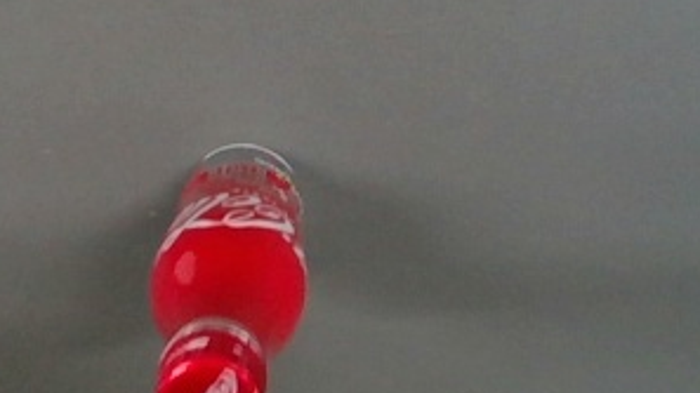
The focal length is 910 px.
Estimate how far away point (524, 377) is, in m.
0.412
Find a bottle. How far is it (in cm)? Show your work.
Location: (227, 271)
Endpoints: (152, 297), (305, 297)
Apparent size = 305 - 152 = 153 px
Actual size ≈ 4.8 cm
Depth = focal length · actual size / apparent size = 910 · 4.8 / 153 = 28.5 cm
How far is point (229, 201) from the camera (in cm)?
32.5
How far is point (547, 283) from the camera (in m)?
0.405
